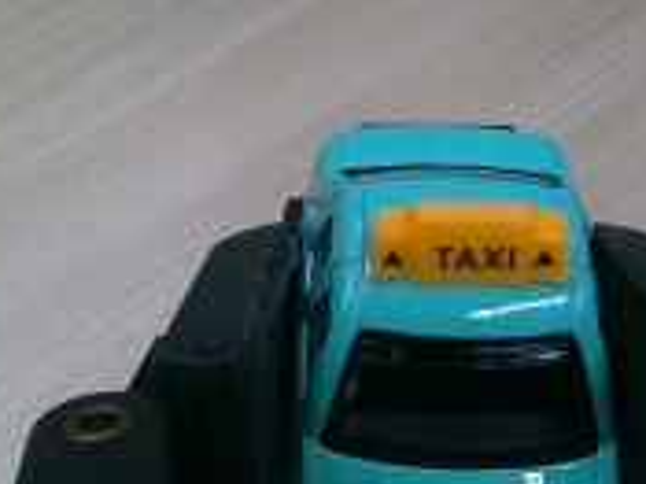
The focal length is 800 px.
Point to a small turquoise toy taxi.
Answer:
(452,419)

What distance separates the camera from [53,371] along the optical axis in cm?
11.8

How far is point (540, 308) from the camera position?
0.081 metres

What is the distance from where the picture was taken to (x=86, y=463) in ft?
0.213

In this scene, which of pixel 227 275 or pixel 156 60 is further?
pixel 156 60

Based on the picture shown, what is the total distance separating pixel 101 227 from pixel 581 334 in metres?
0.081

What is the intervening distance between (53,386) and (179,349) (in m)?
0.050

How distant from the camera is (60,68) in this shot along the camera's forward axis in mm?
150

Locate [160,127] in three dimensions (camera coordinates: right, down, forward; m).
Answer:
(-0.028, -0.020, 0.142)

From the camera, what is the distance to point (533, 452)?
77mm

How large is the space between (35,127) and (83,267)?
1.23 inches

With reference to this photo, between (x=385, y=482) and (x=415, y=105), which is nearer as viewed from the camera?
(x=385, y=482)

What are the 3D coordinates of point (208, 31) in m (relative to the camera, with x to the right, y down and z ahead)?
(-0.021, -0.040, 0.155)

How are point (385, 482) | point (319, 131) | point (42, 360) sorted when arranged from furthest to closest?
point (319, 131) > point (42, 360) > point (385, 482)

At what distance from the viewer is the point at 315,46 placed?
152 millimetres

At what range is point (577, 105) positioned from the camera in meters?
0.143

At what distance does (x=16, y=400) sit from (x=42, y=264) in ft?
0.074

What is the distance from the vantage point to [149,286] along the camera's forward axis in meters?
0.125
